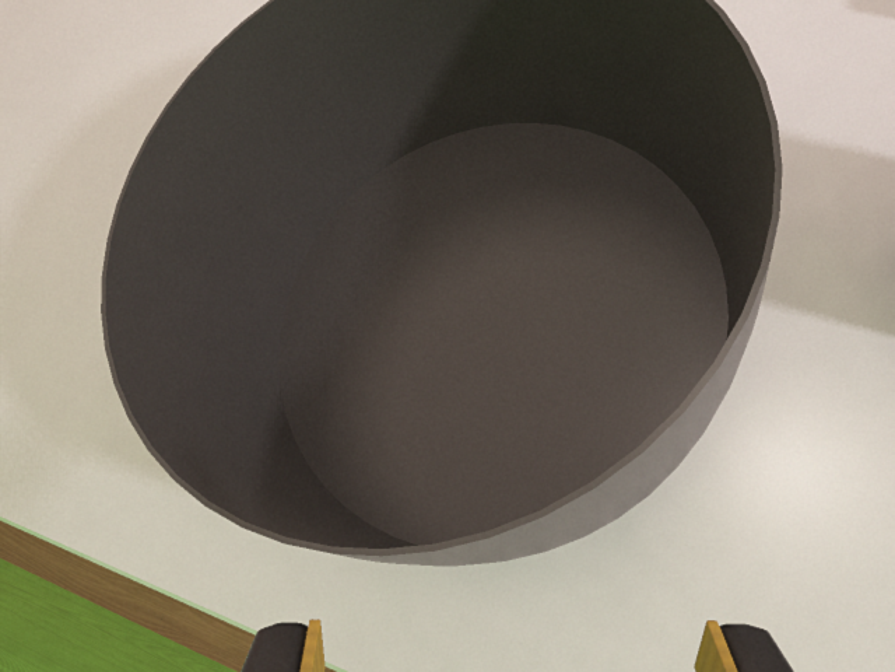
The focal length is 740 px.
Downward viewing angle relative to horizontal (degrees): 62 degrees
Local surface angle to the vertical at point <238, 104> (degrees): 1 degree
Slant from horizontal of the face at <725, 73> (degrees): 89 degrees
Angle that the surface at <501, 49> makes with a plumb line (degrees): 5 degrees
